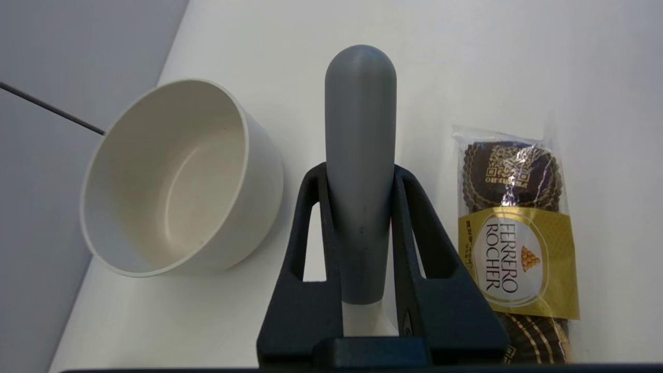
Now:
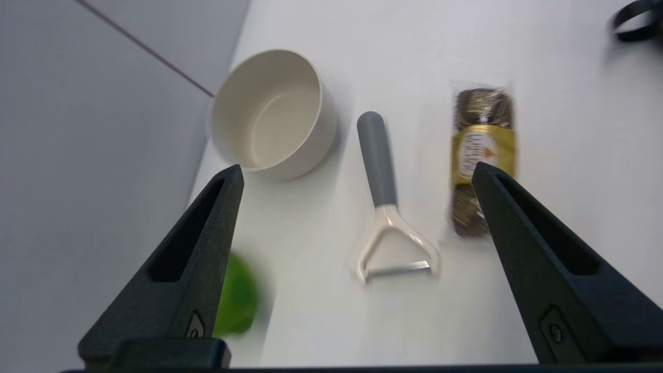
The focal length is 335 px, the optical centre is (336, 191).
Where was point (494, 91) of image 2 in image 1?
[527, 148]
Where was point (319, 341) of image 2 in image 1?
out of view
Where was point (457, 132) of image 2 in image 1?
[468, 213]
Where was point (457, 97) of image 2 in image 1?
[464, 153]
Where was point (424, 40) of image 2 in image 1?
[409, 65]
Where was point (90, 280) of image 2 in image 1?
out of view
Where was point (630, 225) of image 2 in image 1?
out of view
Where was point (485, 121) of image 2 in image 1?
[515, 200]
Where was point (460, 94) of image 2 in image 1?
[468, 149]
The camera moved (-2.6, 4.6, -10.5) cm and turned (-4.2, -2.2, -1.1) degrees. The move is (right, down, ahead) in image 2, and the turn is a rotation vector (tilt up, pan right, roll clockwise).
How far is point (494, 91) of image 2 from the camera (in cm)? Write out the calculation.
Match in image 1: (527, 148)
Lens distortion: small
Corrected for the turn = (527, 148) rotated by (4.2, 2.2, 1.1) degrees = (548, 125)
Shift in x = 548 - 494 = 54 px
Pixels from centre = 548 - 336 = 212 px
Depth = (focal length · move right - pixels from centre · move ahead) / shift = (335 · (-2.6) - 212 · (-10.5)) / 54 = (-871 - (-2226)) / 54 = 1355 / 54 = 25.1 cm
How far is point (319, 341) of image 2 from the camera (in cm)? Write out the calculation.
Match in image 1: out of view, so can't triangulate
Estimated depth ≈ 28.4 cm
